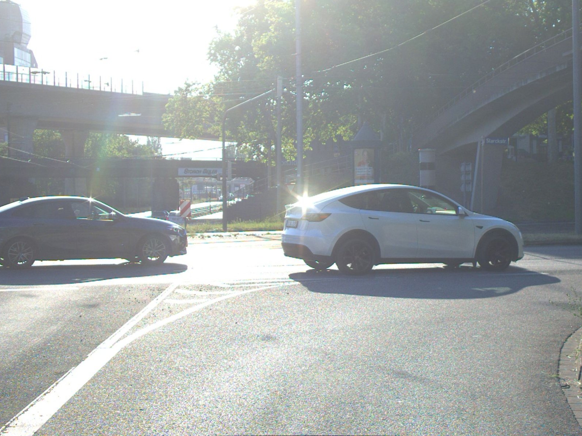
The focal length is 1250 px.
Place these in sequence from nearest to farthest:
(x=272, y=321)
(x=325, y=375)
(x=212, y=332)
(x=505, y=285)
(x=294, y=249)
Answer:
1. (x=325, y=375)
2. (x=212, y=332)
3. (x=272, y=321)
4. (x=505, y=285)
5. (x=294, y=249)

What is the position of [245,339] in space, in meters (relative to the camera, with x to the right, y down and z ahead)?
(-0.47, 1.26, 12.91)

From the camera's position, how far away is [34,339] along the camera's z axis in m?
13.1

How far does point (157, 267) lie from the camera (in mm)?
24930

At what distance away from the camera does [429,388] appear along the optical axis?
9.77m

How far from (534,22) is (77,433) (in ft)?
246

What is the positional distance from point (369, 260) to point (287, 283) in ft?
8.10

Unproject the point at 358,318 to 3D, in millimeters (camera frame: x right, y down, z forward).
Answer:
(809, 1207, 15029)

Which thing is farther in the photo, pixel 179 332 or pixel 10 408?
pixel 179 332

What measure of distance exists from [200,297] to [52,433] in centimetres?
985

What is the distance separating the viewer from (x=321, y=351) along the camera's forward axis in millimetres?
11995

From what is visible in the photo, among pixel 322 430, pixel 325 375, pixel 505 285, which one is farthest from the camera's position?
pixel 505 285

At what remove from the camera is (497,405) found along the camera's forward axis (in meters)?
9.14

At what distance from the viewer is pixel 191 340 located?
12.8 meters

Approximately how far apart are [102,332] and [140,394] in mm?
4250

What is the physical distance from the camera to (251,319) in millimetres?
14880

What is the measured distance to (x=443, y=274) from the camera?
75.1 feet

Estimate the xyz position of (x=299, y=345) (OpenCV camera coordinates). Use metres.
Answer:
(0.08, 1.27, 12.50)

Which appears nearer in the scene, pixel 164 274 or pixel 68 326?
pixel 68 326

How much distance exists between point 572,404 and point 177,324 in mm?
6467

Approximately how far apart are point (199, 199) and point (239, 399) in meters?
48.5

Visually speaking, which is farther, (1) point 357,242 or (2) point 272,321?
(1) point 357,242

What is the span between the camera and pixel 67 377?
10291 mm
